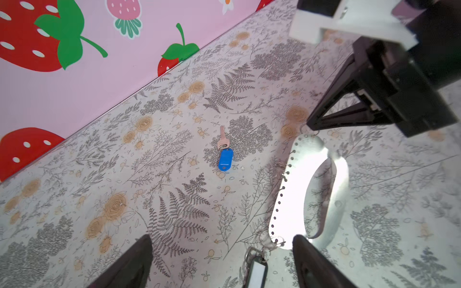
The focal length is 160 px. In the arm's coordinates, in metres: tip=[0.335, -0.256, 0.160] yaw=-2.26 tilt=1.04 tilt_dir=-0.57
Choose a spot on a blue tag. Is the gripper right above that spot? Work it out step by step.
Blue tag: at (226, 152)
Where the gripper would land: (244, 253)
Gap right in the image ≈ -0.020 m
Gap up in the image ≈ 0.144 m
Image right, in the arm's axes = (cos(yaw), sin(yaw)) = (cos(-2.26), sin(-2.26)) = (-0.636, -0.772)
Image up, in the arm's axes = (-sin(yaw), cos(yaw)) = (0.772, -0.636)
Move = gap right * image right + gap up * image up = -0.020 * (-0.636, -0.772) + 0.144 * (0.772, -0.636) = (0.124, -0.076) m
New position = tip + move = (0.335, -0.256) + (0.124, -0.076) = (0.459, -0.332) m
Distance to move = sqrt(0.124^2 + (-0.076)^2) = 0.145 m
Lined up (within 0.02 m)? 0.145 >= 0.02, so no
